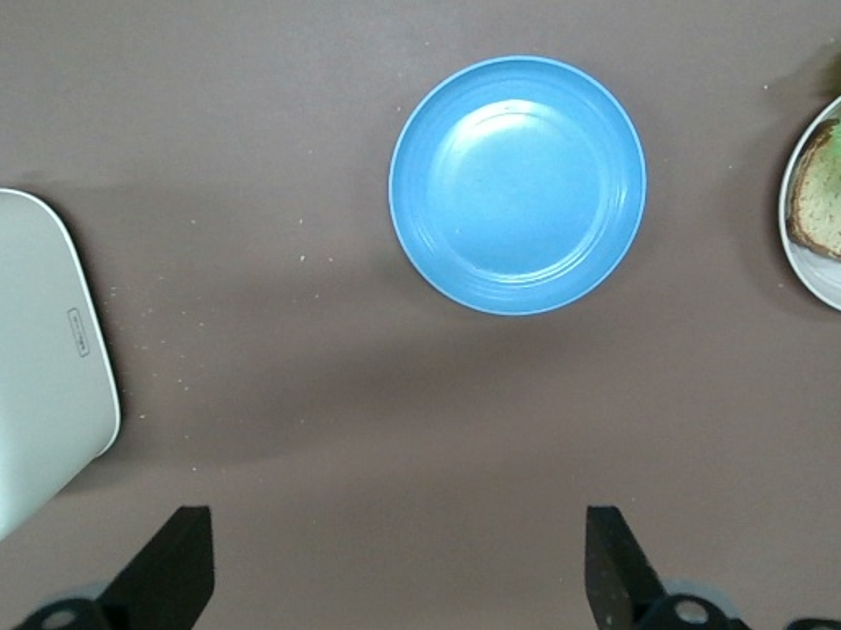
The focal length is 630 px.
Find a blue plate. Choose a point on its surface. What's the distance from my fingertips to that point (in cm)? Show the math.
Where the fingertips would meet: at (401, 518), depth ≈ 16.4 cm
Blue plate: at (518, 175), depth ≈ 50.0 cm
Forward = object depth − fingertip depth = 50.0 − 16.4 = 33.6 cm
Right of the fingertips ≈ 7.1 cm
Down from the fingertips ≈ -14.4 cm
Total distance = √(forward² + right² + down²) = √(33.6² + 7.1² + (-14.4)²) = 37.2 cm
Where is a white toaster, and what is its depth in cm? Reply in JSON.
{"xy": [17, 410], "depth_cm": 39.9}
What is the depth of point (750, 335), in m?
0.542
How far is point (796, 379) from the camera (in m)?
0.552
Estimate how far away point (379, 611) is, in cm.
58.9
